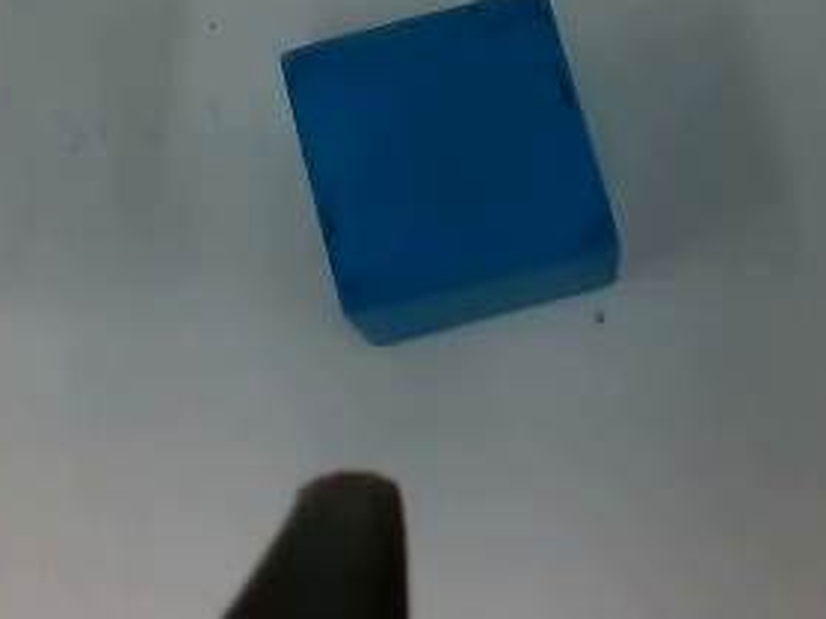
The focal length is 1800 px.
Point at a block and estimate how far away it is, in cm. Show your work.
Position in the image: (442, 158)
Opposite edges: (315, 202), (590, 132)
Apparent size = sqrt((590 - 315)^2 + (202 - 132)^2) = 284 px
Physical size ≈ 4.9 cm
Depth = focal length * physical size / apparent size = 1800 * 4.9 / 284 = 31.1 cm
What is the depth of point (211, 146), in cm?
36.2
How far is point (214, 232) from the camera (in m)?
0.36
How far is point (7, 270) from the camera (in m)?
0.36
